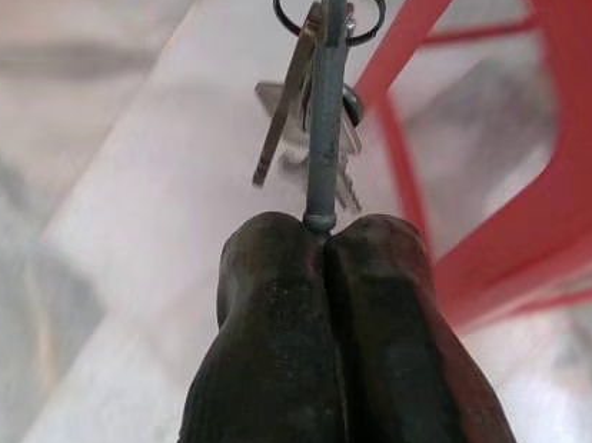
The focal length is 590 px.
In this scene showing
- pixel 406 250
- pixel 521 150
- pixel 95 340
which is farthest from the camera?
pixel 521 150

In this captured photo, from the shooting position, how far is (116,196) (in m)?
0.721

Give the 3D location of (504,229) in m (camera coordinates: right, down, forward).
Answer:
(0.151, 0.006, 0.424)

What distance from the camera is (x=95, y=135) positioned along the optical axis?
75.0 cm

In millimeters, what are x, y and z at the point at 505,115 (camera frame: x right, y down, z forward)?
(274, -139, 762)

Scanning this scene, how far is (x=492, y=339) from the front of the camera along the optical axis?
2.250 feet

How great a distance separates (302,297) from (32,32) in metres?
0.862

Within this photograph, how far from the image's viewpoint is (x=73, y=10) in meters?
0.805

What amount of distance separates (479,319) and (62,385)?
468 millimetres

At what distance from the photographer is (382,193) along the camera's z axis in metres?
0.724

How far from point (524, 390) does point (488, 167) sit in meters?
0.274

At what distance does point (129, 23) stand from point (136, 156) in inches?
8.14

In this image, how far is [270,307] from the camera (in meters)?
0.070

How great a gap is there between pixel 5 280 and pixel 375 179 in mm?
473

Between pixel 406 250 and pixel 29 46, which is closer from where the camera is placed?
pixel 406 250

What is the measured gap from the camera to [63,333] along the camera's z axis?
0.671 meters

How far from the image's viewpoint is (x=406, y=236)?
0.091m

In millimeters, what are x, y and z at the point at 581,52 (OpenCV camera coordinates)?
(154, -91, 314)

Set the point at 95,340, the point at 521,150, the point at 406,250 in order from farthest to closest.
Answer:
the point at 521,150
the point at 95,340
the point at 406,250

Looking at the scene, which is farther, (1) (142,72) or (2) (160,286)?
(1) (142,72)

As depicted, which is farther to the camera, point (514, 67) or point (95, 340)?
point (514, 67)

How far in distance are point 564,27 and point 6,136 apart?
0.684 meters

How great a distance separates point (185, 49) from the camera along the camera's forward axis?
0.791 metres
